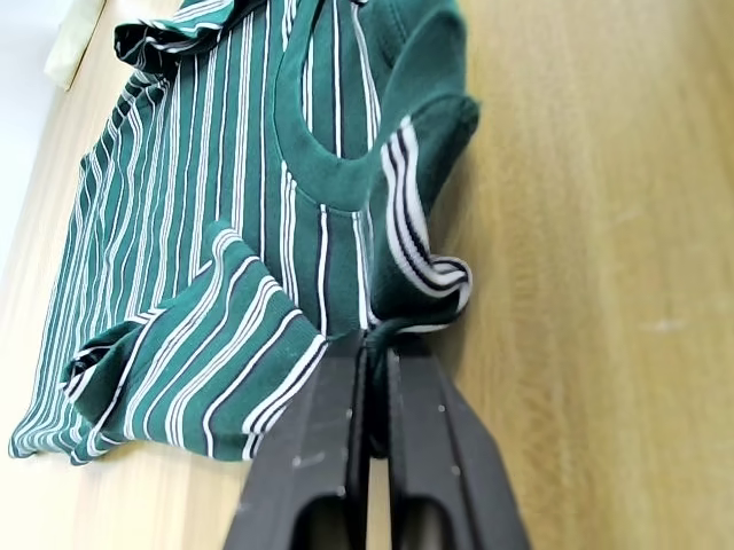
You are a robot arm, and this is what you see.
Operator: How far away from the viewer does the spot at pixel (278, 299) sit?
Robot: 134 mm.
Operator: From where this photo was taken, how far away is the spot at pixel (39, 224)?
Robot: 529 mm.
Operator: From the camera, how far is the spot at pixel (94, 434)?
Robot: 209 mm.
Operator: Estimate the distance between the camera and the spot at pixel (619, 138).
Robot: 88 mm.
